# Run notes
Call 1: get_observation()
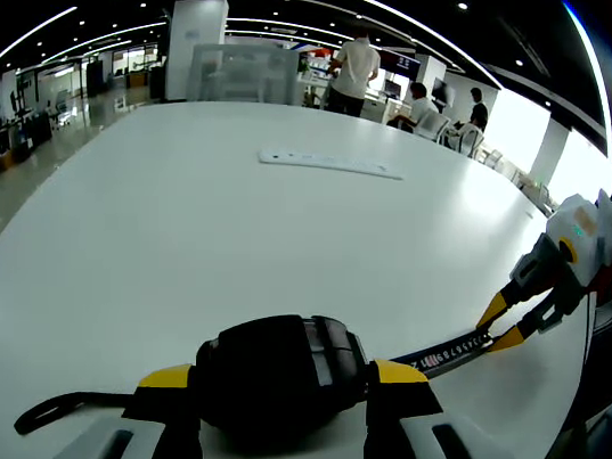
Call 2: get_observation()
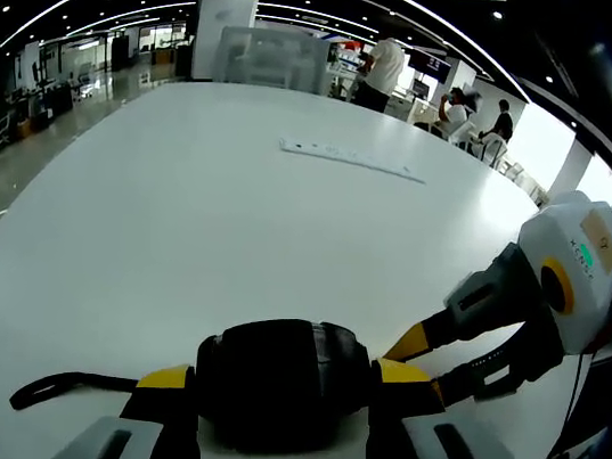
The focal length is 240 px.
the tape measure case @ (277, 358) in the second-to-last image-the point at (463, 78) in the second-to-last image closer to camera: The tape measure case @ (277, 358) in the second-to-last image.
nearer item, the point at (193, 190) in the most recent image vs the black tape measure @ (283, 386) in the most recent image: The black tape measure @ (283, 386) in the most recent image.
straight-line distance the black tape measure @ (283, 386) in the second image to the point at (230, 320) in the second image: 10.6 cm.
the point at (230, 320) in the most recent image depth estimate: 16.1 cm.
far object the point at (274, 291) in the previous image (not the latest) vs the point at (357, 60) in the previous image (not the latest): The point at (357, 60) in the previous image (not the latest).
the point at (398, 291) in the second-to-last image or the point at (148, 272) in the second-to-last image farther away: The point at (398, 291) in the second-to-last image.
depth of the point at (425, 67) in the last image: 371.5 cm.
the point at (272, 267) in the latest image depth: 20.7 cm.
